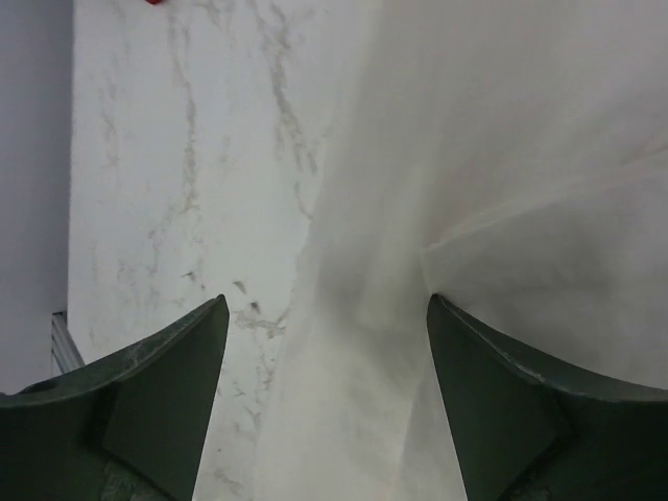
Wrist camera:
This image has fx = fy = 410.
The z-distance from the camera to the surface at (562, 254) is 0.13 m.
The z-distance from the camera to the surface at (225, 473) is 0.31 m.
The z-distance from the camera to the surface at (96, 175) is 0.42 m.
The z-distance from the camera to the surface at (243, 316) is 0.26 m.
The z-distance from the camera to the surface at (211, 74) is 0.26 m.
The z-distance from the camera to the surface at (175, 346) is 0.10 m.
